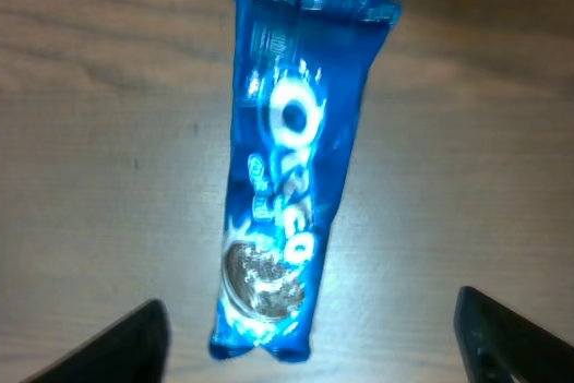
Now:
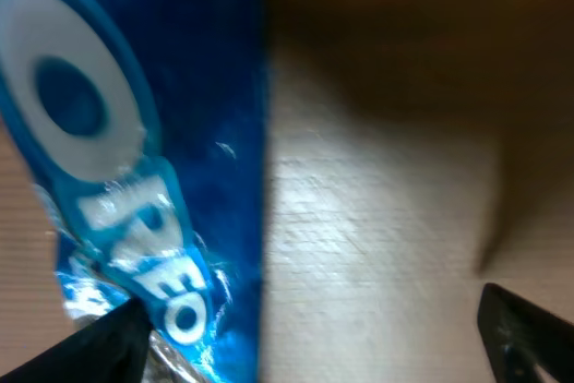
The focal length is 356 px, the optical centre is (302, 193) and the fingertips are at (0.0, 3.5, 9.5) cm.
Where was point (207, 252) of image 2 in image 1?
[320, 198]
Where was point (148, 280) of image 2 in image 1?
[288, 211]
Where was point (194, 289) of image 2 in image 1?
[308, 229]
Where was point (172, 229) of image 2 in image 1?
[306, 179]
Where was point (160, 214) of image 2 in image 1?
[302, 170]
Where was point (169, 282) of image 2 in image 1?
[298, 219]
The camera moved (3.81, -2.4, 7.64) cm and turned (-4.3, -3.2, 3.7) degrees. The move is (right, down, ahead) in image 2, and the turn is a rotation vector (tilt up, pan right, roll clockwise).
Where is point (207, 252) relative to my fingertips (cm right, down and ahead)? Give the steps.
Same point in image 1: (320, 198)
Lens distortion: small
With the camera's turn undone = (320, 198) rotated by (4.3, 3.2, -3.7) degrees = (339, 169)
Disparity in x = 339 - 207 = 132 px
Pixels from centre = 339 - 302 = 37 px
Depth = (focal length × move right - pixels from centre × move ahead) / disparity = (356 × 3.81 - 37 × 7.64) / 132 = (1356.36 - 282.68) / 132 = 1073.68 / 132 = 8.1 cm
Right of the camera = (x - centre x) × depth / focal length = (207 - 302) × 8.1 / 356 = -2.2 cm
Down from the camera = (y - centre y) × depth / focal length = (252 - 193) × 8.1 / 356 = 1.3 cm
From the fingertips = (right, down, depth) - fingertips = (-2.2, 1.3, 8.1) - (0.0, 3.5, 9.5) = (-2.2, -2.2, -1.4) cm
Between the fingers? no
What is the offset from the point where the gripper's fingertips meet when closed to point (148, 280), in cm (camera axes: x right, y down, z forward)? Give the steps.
Same point in image 1: (288, 211)
Lens distortion: small
With the camera's turn undone = (288, 211) rotated by (4.3, 3.2, -3.7) degrees = (308, 184)
Disparity in x = 308 - 148 = 160 px
Pixels from centre = 308 - 302 = 6 px
Depth = (focal length × move right - pixels from centre × move ahead) / disparity = (356 × 3.81 - 6 × 7.64) / 160 = (1356.36 - 45.84) / 160 = 1310.52 / 160 = 8.2 cm
Right of the camera = (x - centre x) × depth / focal length = (148 - 302) × 8.2 / 356 = -3.5 cm
Down from the camera = (y - centre y) × depth / focal length = (280 - 193) × 8.2 / 356 = 2.0 cm
From the fingertips = (right, down, depth) - fingertips = (-3.5, 2.0, 8.2) - (0.0, 3.5, 9.5) = (-3.5, -1.5, -1.3) cm
Between the fingers? no
